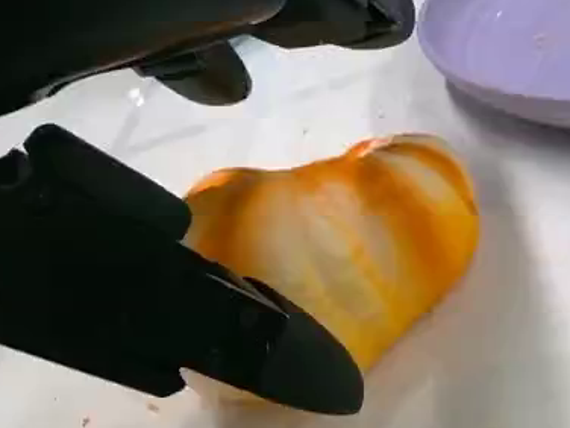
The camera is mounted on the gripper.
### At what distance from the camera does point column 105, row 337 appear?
0.09 m or so.

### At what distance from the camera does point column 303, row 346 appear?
0.11 m or so.

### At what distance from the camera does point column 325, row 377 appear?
0.12 m or so.

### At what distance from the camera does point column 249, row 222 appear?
0.14 m or so.

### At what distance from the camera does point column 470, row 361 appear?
0.15 m or so.

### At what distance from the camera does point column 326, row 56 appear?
0.33 m or so.

